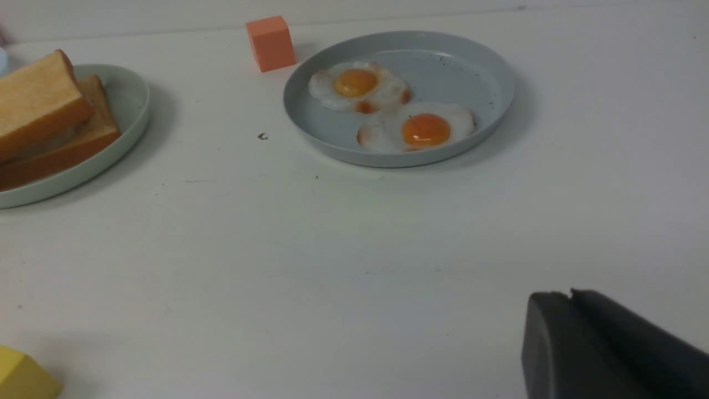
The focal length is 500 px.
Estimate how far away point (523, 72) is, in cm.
44.8
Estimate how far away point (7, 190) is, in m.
0.378
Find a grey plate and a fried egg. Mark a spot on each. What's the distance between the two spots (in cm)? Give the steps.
Grey plate: at (126, 86), depth ≈ 46.8 cm
Fried egg: at (358, 86), depth ≈ 43.2 cm
Offset in the image plane ≈ 21.5 cm
Depth offset = 46.8 - 43.2 = 3.6 cm
Total distance = sqrt(offset in the image plane^2 + depth offset^2) = sqrt(21.5^2 + 3.6^2) = 21.8 cm
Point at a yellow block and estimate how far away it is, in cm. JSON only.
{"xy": [28, 383], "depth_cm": 23.9}
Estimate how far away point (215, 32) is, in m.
0.559
